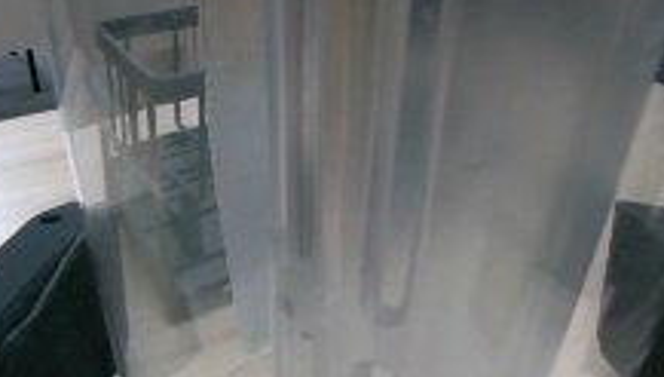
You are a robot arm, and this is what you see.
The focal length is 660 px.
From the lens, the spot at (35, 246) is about 8 cm away.
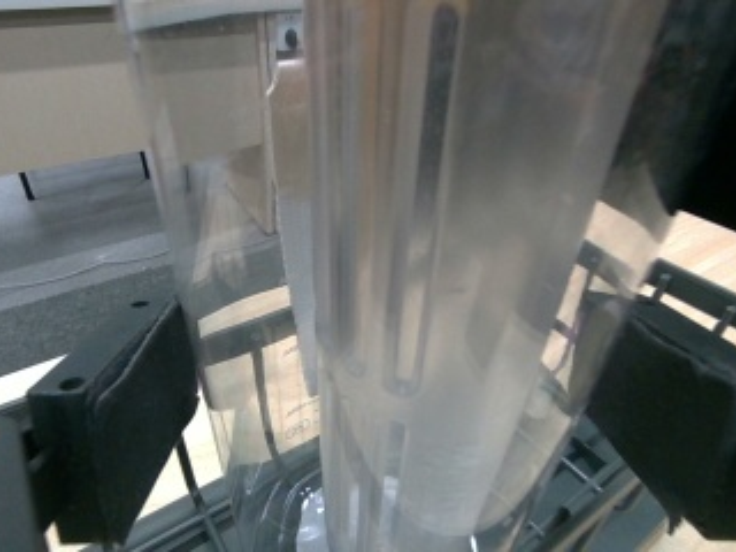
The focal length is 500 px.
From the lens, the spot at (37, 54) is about 111 cm away.
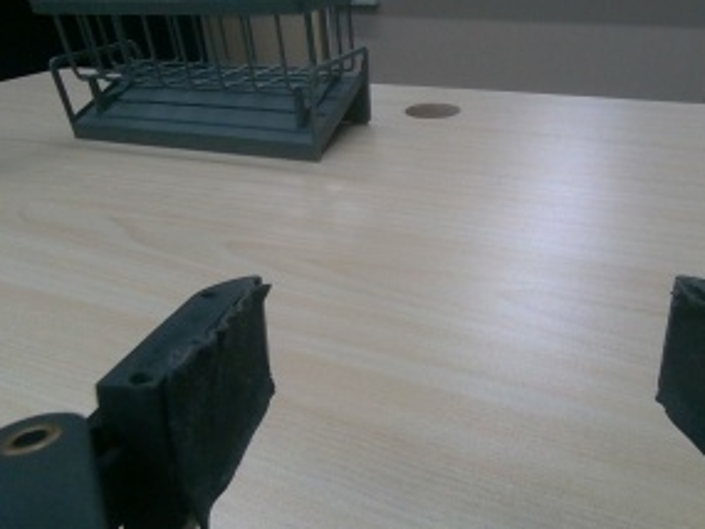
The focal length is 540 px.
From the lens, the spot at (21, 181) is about 38 cm away.
